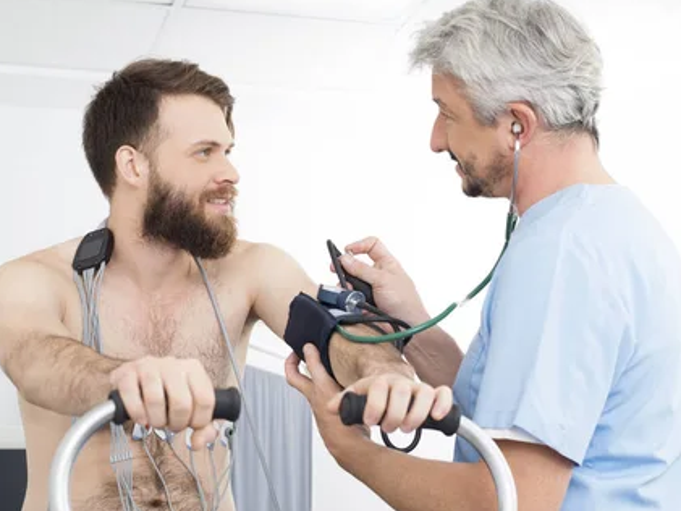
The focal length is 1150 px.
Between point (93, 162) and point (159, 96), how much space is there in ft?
0.69

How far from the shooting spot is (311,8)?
3.57m

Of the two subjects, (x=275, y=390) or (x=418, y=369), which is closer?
(x=418, y=369)

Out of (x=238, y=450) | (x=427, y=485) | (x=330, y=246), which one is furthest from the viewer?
(x=238, y=450)

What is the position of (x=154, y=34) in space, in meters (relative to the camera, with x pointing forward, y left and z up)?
(3.77, 0.61, 0.72)

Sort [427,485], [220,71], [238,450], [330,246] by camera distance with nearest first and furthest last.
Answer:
[427,485], [330,246], [238,450], [220,71]

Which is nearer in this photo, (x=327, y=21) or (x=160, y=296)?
(x=160, y=296)

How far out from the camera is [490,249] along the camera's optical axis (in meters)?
4.76

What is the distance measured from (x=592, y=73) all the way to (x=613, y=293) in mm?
359

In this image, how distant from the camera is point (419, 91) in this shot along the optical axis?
14.8 feet

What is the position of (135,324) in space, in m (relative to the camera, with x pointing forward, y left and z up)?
(2.04, 0.37, -0.12)

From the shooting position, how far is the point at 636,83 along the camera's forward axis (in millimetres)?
4505

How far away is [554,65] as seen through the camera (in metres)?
1.57

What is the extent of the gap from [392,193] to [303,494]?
1.64 m

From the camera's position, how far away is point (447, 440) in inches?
182

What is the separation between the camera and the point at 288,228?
458 centimetres

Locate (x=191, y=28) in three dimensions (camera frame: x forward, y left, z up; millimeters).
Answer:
(3730, 483, 737)

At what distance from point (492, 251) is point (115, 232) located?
2.81 meters

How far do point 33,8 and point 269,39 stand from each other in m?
0.78

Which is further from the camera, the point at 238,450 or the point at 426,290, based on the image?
the point at 426,290

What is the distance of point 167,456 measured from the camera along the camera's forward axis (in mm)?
1948

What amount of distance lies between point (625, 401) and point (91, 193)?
3.28 m

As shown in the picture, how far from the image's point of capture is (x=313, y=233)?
460 centimetres
